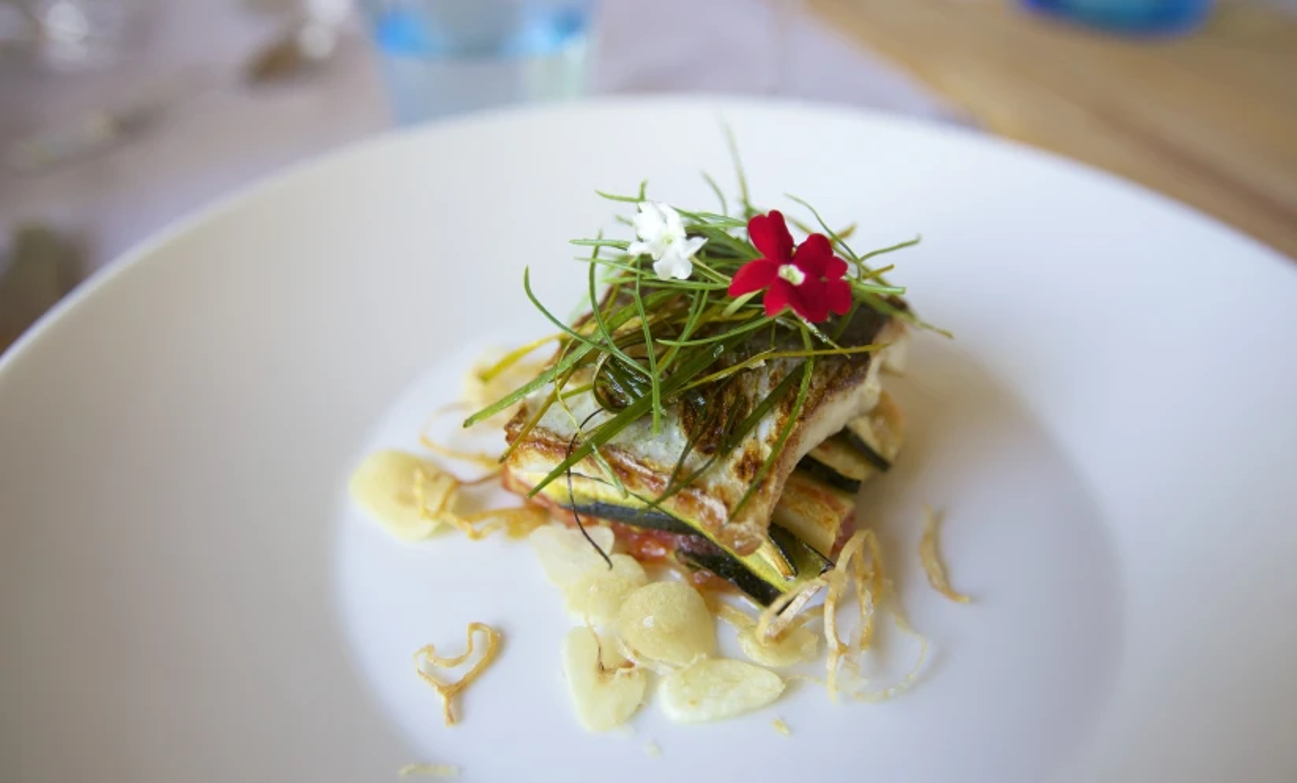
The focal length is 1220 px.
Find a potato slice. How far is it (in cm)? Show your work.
Pixel: (717, 690)
Edge pixels: (662, 697), (782, 681)
Size in pixels = √((782 - 662)² + (697 - 681)²) = 121 px
Real size ≈ 2.4 cm
Depth = focal length × real size / size in pixels = 1220 × 2.4 / 121 = 24.2 cm
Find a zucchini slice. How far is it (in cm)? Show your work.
Pixel: (711, 556)
Edge pixels: (547, 487), (815, 575)
Size in pixels = √((815 - 547)² + (575 - 487)²) = 282 px
Real size ≈ 6.2 cm
Depth = focal length × real size / size in pixels = 1220 × 6.2 / 282 = 26.8 cm
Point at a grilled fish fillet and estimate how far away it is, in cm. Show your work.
Pixel: (727, 468)
Edge pixels: (512, 484), (878, 396)
Size in pixels = √((878 - 512)² + (484 - 396)²) = 376 px
Real size ≈ 7.9 cm
Depth = focal length × real size / size in pixels = 1220 × 7.9 / 376 = 25.6 cm
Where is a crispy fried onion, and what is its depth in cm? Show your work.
Pixel: (867, 604)
Edge pixels: (847, 541), (862, 700)
Size in pixels = √((862 - 847)² + (700 - 541)²) = 160 px
Real size ≈ 3.4 cm
Depth = focal length × real size / size in pixels = 1220 × 3.4 / 160 = 25.9 cm
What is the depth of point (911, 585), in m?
0.27
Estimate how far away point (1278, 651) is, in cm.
23.1
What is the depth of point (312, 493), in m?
0.29
